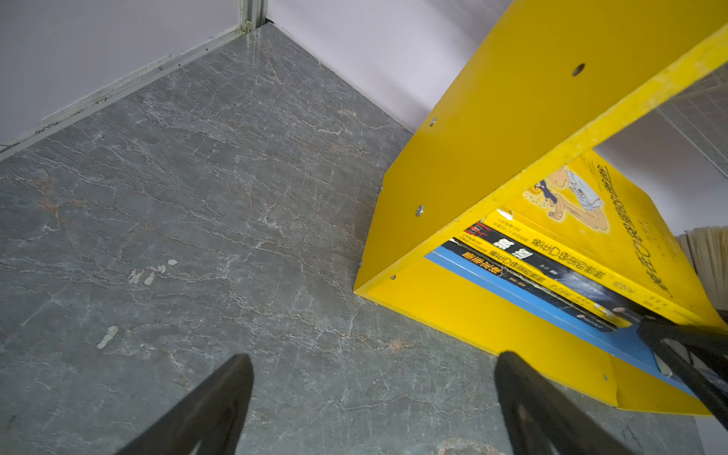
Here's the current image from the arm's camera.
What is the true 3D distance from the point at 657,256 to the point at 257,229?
40.1 cm
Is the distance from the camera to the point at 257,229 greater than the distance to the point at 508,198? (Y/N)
Y
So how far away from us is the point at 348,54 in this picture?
48.4 cm
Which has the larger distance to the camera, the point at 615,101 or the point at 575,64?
the point at 575,64
